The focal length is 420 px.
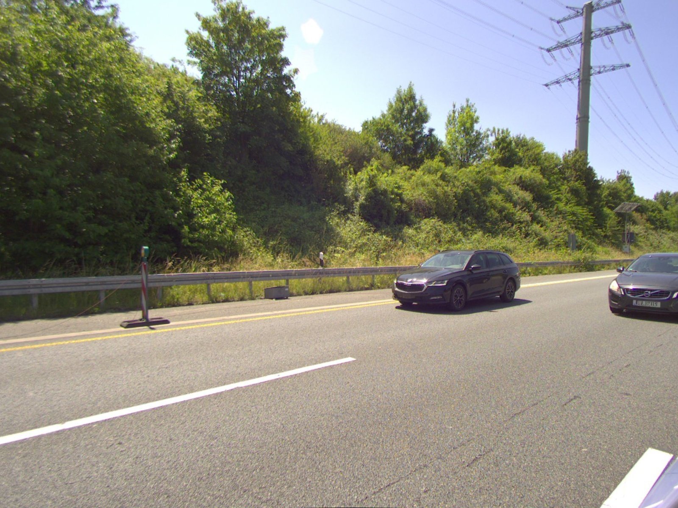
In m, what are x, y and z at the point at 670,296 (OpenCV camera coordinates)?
(6.98, 0.87, 8.61)

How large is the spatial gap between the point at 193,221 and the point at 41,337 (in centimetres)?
786

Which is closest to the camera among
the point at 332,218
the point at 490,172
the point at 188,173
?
the point at 188,173

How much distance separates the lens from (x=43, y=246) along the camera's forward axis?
1186 cm

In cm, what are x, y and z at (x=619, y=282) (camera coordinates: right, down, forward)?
(657, 66, 961)

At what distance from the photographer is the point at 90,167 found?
581 inches

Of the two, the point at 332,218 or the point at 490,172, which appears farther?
the point at 490,172

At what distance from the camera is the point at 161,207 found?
1400 cm

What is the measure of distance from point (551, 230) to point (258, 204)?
85.1 feet

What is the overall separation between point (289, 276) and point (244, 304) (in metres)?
2.78

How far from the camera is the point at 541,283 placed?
17612 mm

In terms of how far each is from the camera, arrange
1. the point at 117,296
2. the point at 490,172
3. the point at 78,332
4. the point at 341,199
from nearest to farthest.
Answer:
1. the point at 78,332
2. the point at 117,296
3. the point at 341,199
4. the point at 490,172

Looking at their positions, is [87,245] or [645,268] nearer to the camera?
[645,268]

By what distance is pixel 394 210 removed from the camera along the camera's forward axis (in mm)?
24255

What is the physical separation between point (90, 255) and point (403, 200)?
1863 cm

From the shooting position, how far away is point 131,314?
9391 millimetres

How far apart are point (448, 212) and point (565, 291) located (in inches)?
596

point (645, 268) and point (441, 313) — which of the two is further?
point (645, 268)

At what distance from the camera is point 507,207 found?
3355cm

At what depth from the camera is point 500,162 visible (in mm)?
46985

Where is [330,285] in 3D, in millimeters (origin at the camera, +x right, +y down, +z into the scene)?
(-269, 1057, 14521)

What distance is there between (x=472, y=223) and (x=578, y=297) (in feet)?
58.1

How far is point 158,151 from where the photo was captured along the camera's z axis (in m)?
14.0
